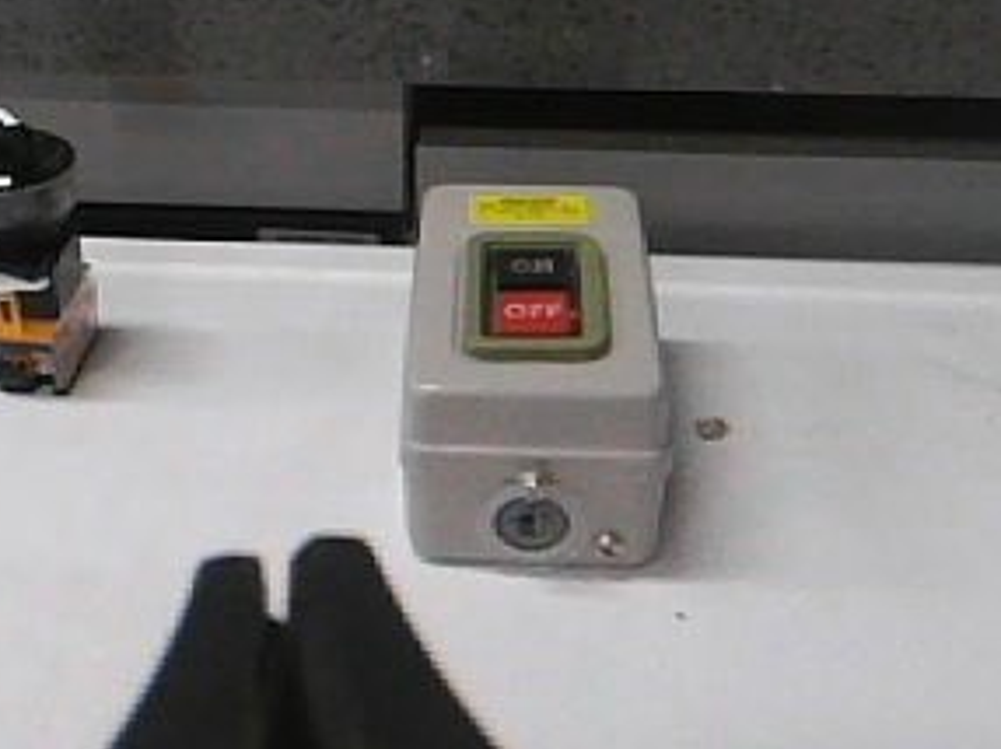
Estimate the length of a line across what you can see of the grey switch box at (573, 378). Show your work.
Actual span ≈ 5.7 cm
Edge pixels: (404, 378), (666, 378)
Span in pixels = 666 − 404 = 262 px
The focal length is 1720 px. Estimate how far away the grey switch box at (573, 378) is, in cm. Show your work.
Depth = focal length × actual span ÷ span in pixels = 1720 × 5.7 ÷ 262 = 37.4 cm
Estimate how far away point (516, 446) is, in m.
0.377
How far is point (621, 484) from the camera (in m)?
0.379
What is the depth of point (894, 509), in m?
0.412
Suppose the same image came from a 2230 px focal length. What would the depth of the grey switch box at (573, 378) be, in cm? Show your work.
Depth = focal length × actual span ÷ span in pixels = 2230 × 5.7 ÷ 262 = 48.5 cm
